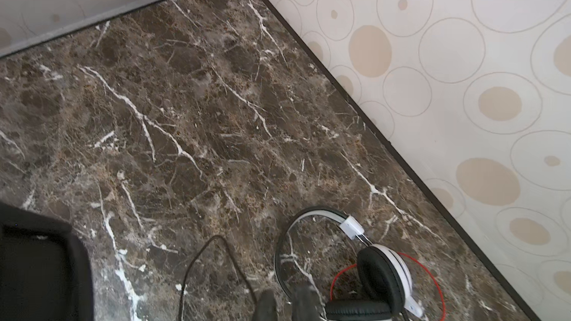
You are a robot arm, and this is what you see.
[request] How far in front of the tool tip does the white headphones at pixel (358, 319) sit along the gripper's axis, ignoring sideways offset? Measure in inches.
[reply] ~6.3 inches
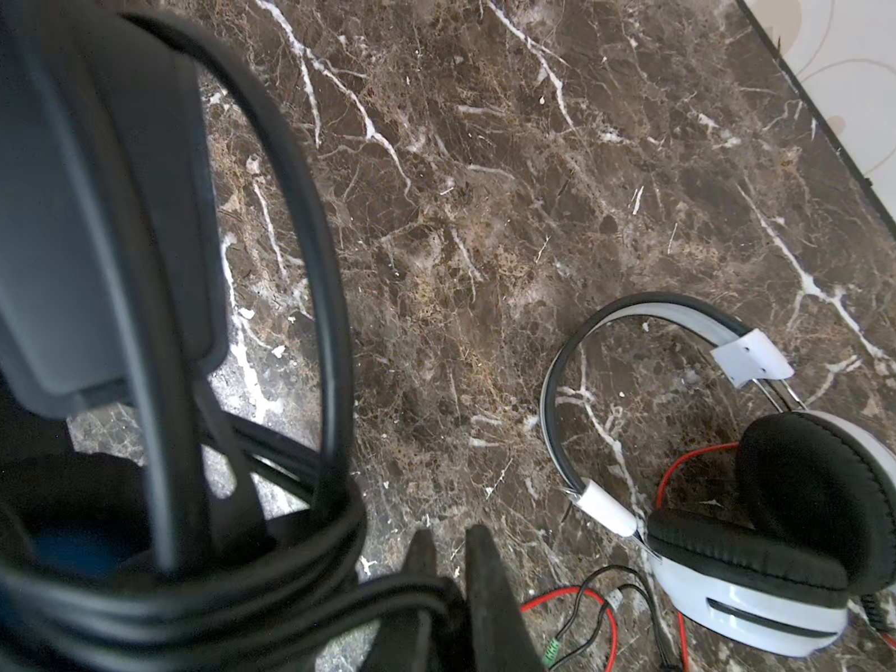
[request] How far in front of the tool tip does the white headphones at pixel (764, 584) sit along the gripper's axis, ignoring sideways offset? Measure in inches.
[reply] ~2.2 inches
